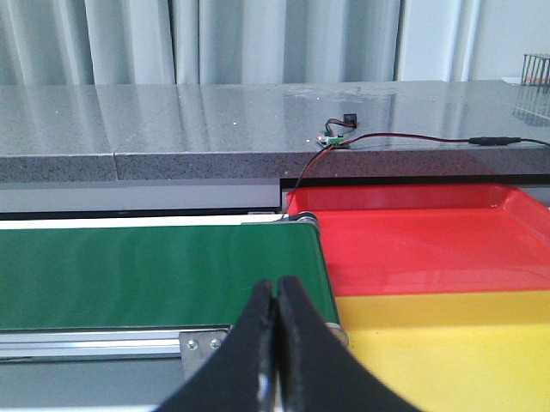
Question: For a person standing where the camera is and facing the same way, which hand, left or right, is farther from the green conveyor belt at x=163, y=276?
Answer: right

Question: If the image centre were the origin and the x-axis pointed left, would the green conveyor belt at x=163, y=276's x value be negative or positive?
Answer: positive

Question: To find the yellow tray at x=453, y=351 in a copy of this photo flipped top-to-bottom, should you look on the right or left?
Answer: right

